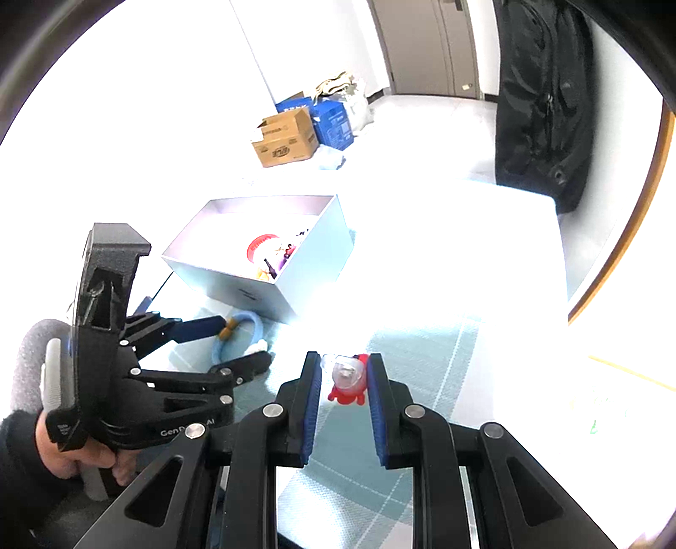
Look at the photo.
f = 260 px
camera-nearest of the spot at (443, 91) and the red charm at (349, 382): The red charm at (349, 382)
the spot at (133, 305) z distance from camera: 827 millimetres
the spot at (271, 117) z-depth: 1031 millimetres
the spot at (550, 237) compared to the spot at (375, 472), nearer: The spot at (375, 472)
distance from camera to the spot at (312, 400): 87 millimetres
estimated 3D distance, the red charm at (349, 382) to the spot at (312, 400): 31 millimetres
